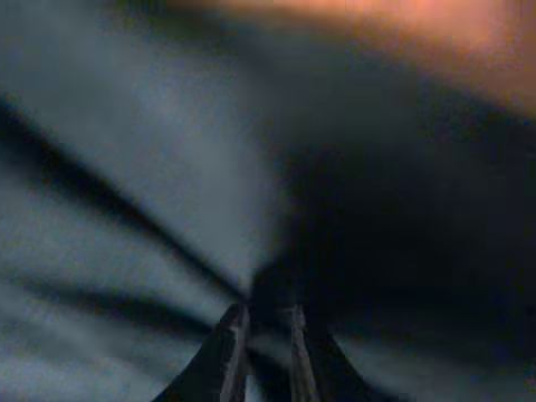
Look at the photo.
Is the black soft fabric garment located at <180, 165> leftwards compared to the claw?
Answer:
Yes.
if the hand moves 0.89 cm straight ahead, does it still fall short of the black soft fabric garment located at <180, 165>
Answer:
Yes.
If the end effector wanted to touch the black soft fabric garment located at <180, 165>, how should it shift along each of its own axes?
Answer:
2.4 cm to the left, 3.9 cm up, 2.1 cm forward.
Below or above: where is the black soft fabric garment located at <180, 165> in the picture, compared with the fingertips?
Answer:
Above.
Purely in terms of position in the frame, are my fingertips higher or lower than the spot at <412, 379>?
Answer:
Higher.
